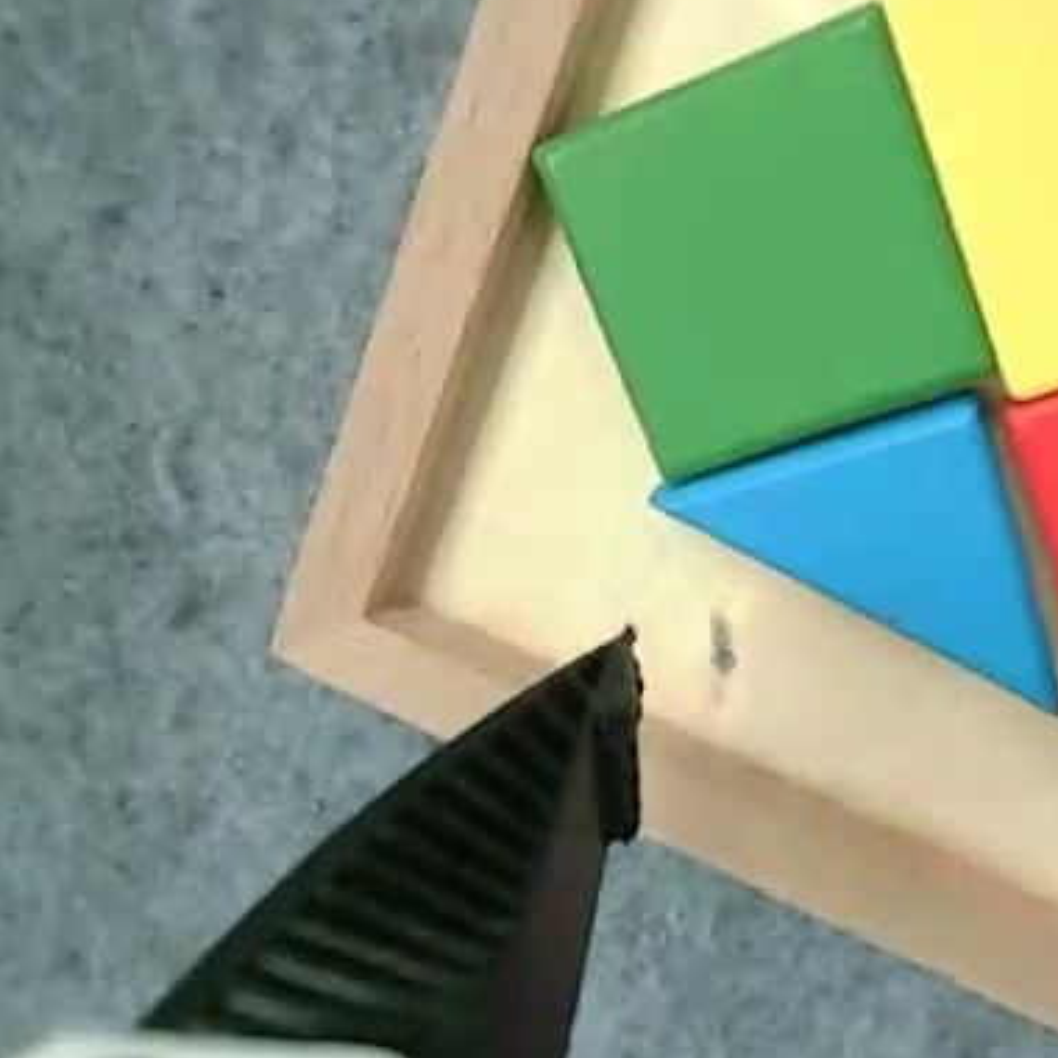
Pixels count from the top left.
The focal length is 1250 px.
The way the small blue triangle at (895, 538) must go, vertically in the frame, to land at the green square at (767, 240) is up.
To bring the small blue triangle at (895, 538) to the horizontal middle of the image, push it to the left.
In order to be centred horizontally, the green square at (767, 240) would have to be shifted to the left.
